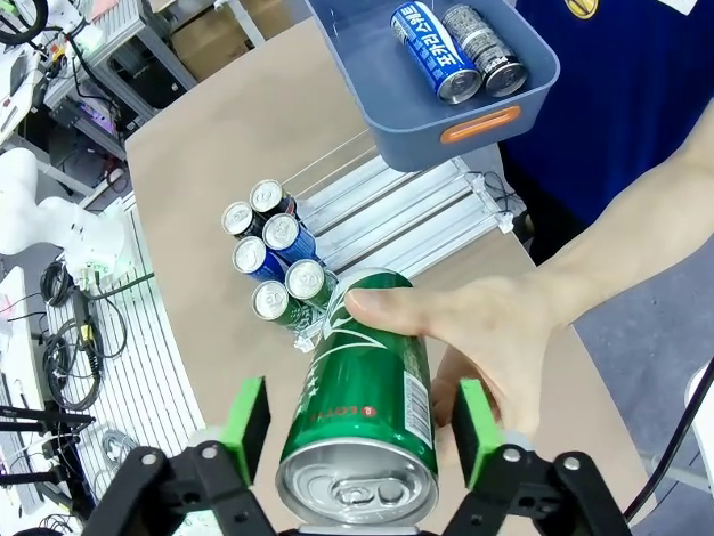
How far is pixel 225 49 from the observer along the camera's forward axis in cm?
177.5

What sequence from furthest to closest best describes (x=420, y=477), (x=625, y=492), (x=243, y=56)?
(x=243, y=56)
(x=625, y=492)
(x=420, y=477)

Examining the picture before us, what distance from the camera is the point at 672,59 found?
30.3 cm

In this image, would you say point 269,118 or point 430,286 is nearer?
point 430,286

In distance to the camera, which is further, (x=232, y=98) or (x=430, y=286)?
(x=232, y=98)

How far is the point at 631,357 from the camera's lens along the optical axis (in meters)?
1.283

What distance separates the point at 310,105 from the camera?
76.8 cm

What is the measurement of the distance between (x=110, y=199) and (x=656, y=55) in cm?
241.6

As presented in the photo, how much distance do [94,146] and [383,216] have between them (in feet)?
7.381

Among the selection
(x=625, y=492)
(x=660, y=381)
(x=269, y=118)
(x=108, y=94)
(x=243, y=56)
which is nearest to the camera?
(x=625, y=492)

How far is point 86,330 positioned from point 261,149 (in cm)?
64.1

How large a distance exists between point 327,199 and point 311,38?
0.427m

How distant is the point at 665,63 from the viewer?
314 mm

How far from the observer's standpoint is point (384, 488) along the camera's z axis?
139 mm

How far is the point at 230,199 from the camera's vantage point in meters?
0.752

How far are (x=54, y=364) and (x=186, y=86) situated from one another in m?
1.459

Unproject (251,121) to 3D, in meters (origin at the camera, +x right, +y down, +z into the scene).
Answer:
(-0.216, -0.303, 0.794)

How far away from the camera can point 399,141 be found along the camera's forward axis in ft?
1.131

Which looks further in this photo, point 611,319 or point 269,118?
point 611,319

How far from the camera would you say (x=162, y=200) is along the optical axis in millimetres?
798

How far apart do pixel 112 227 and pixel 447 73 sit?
902mm

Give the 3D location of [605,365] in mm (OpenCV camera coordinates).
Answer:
(920, 354, 1302)

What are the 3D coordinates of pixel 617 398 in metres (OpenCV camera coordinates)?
(0.967, 0.475, 1.256)
